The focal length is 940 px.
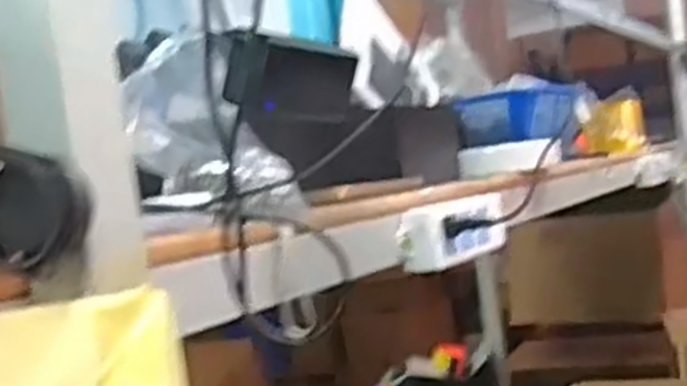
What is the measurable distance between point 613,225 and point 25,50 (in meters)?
2.304

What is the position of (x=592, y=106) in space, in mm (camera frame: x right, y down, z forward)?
(472, -165, 1756)

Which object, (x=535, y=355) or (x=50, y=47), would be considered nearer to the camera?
(x=50, y=47)

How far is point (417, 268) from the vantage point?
78.7 centimetres

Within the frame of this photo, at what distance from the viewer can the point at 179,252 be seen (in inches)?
20.99

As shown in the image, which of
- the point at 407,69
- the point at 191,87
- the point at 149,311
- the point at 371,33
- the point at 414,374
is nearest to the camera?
the point at 149,311

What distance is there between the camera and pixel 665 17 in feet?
7.342

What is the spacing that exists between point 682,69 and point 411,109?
1.394 metres

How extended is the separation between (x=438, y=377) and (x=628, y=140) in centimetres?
98.5

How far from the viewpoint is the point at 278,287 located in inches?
23.92

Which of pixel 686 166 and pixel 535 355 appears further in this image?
pixel 535 355

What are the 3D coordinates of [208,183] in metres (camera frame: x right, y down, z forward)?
(-0.099, -0.007, 0.707)

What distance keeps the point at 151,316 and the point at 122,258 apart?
3.0 centimetres

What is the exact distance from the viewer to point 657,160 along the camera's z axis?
1.751 meters

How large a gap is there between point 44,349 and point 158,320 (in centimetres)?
5.9

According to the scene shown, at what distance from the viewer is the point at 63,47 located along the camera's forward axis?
0.436m

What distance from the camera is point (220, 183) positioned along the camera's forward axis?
0.706 meters

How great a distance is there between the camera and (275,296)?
606 millimetres

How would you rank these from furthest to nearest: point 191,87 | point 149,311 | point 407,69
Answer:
point 407,69, point 191,87, point 149,311

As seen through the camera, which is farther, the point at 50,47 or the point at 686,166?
the point at 686,166

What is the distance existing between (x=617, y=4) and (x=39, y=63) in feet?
6.802

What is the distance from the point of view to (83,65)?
44.3 cm

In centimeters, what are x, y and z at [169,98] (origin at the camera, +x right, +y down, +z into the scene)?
(-12.7, -6.9, 71.5)
